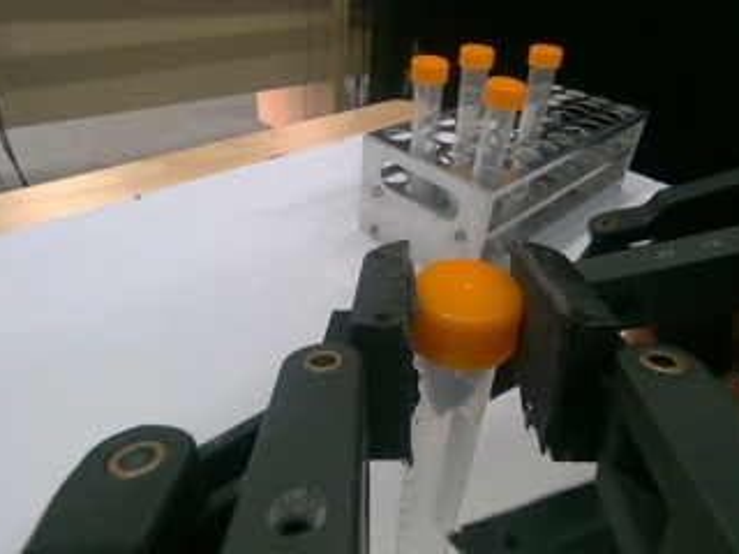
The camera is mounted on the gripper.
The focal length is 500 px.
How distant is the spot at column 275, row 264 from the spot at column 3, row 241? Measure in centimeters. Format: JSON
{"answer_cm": 17.4}
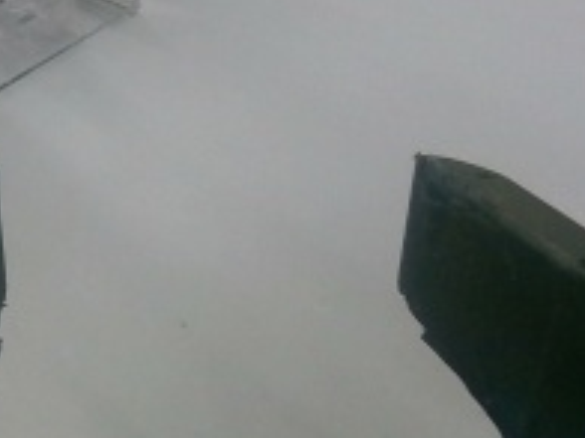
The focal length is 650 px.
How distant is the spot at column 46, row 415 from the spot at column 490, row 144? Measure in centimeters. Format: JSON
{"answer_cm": 19.9}
